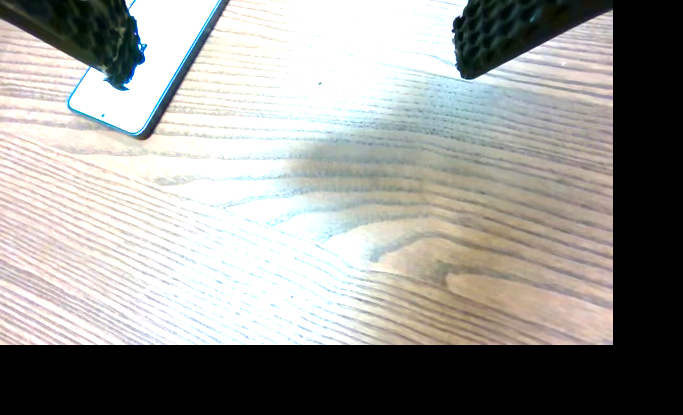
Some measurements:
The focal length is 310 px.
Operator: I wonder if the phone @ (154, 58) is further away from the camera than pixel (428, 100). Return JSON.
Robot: {"estimate": true}
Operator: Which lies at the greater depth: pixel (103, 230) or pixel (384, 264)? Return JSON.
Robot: {"estimate": "pixel (103, 230)"}
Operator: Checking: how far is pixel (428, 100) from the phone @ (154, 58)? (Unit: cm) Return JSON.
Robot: {"estimate_cm": 19.8}
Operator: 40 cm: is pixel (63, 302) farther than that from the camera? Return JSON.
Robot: {"estimate": false}
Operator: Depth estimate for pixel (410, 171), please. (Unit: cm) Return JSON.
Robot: {"estimate_cm": 18.3}
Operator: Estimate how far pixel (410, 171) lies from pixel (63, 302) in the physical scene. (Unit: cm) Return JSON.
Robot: {"estimate_cm": 23.1}
